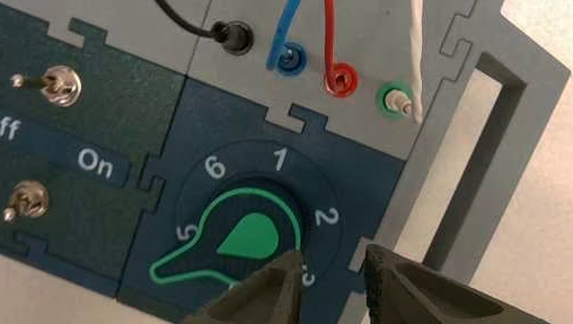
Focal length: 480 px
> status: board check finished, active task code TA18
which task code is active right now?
the active task code is TA18.
> please estimate depth for the red socket @ (342, 78)
(in inches) Digits only.
7.7
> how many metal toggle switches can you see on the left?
there are two metal toggle switches.
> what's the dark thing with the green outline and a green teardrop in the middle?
a rotary dial knob
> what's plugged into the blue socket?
a blue wire
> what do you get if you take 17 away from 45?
45 minus 17 is 28.
